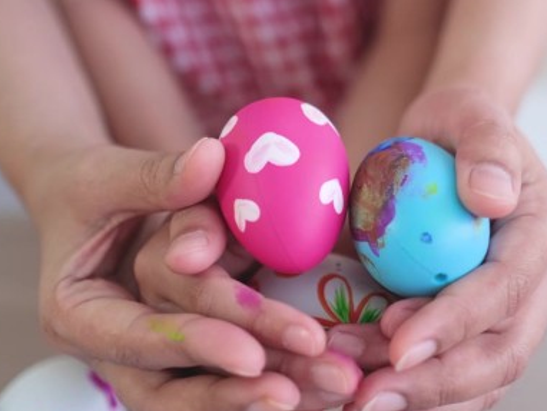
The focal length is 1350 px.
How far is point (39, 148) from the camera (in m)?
0.495
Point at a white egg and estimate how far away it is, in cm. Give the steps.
Position in the image: (328, 291)
Edge pixels: (251, 281), (393, 300)
Apparent size = sqrt((393 - 251)^2 + (300 - 281)^2) = 143 px
True size: about 4.8 cm
Depth = focal length * true size / apparent size = 1350 * 4.8 / 143 = 45.3 cm
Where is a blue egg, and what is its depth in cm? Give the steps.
Position in the image: (414, 218)
Edge pixels: (384, 141), (440, 289)
Apparent size = sqrt((440 - 384)^2 + (289 - 141)^2) = 158 px
True size: about 5.0 cm
Depth = focal length * true size / apparent size = 1350 * 5.0 / 158 = 42.7 cm
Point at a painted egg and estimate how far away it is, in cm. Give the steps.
Position in the image: (284, 182)
Edge pixels: (274, 98), (294, 272)
Apparent size = sqrt((294 - 274)^2 + (272 - 98)^2) = 175 px
True size: about 5.6 cm
Depth = focal length * true size / apparent size = 1350 * 5.6 / 175 = 43.2 cm
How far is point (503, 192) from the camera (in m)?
0.412
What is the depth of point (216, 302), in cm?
41.3
